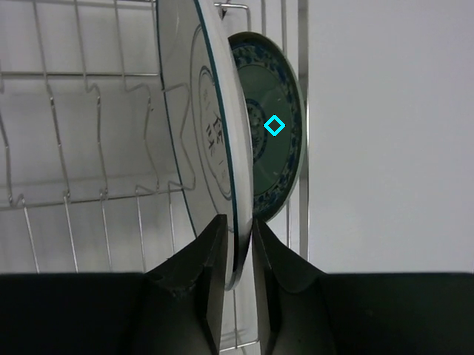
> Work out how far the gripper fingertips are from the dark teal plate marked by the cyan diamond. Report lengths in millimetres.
About 76 mm
